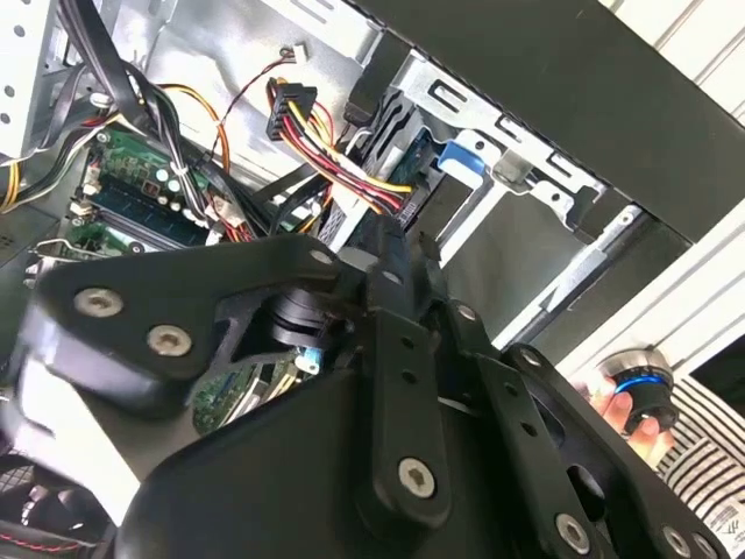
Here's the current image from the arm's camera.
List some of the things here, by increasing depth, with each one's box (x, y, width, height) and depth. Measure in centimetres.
multicolored wire bundle: [267, 79, 145, 135]; 17.6 cm
black power connector: [267, 79, 51, 62]; 17.6 cm
green motherboard: [80, 130, 128, 119]; 31.8 cm

